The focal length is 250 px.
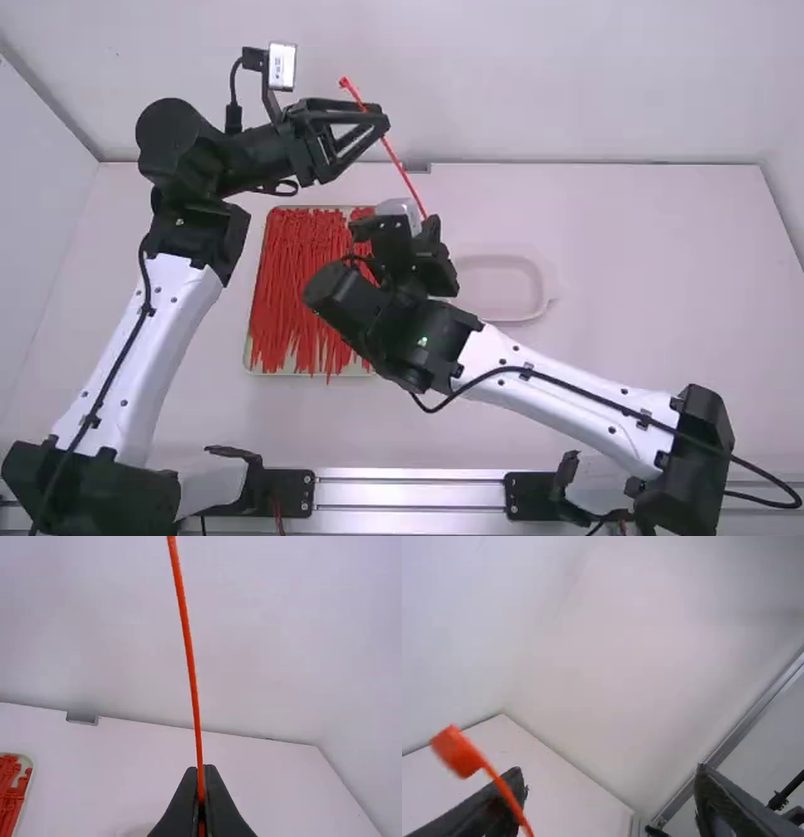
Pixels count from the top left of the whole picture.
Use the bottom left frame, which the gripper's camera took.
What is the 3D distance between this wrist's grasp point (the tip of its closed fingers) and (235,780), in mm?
545

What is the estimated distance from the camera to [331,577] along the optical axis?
52.3 centimetres

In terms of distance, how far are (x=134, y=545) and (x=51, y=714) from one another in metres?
0.378

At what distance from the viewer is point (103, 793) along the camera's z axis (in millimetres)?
437

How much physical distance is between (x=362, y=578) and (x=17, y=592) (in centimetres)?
68.2

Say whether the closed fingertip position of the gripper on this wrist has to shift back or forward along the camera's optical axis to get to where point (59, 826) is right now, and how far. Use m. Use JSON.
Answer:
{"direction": "forward", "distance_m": 0.273}

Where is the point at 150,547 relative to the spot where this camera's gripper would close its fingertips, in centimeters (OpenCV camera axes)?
(-8.6, -27.1, 31.1)

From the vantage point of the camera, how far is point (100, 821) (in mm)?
399

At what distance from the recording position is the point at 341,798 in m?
0.728

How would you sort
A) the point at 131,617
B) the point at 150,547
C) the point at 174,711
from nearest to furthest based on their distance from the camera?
the point at 150,547, the point at 131,617, the point at 174,711

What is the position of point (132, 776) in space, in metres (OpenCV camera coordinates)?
(-0.137, 0.174, 0.487)

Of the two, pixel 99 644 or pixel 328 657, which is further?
pixel 328 657

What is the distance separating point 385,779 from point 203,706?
0.570m

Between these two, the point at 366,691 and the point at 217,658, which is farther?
the point at 366,691

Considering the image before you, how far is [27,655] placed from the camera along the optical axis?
1.527ft

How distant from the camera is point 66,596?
42.0 cm

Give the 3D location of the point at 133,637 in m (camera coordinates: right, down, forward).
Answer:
(-0.138, -0.105, 0.496)

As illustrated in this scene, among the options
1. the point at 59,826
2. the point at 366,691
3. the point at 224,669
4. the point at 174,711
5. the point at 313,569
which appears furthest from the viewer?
the point at 366,691

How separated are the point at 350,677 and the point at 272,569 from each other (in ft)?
1.499

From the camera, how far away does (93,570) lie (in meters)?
0.406

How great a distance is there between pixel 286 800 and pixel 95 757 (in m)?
0.470

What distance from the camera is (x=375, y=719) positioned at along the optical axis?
2.500ft

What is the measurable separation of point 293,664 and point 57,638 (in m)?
0.547

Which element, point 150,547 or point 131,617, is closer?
point 150,547

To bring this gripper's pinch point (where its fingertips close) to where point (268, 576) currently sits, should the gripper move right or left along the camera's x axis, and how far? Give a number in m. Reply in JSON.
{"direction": "right", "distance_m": 0.132}

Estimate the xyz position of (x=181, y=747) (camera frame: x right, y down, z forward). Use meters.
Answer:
(-0.051, 0.144, 0.608)

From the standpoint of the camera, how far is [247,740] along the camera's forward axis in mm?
756
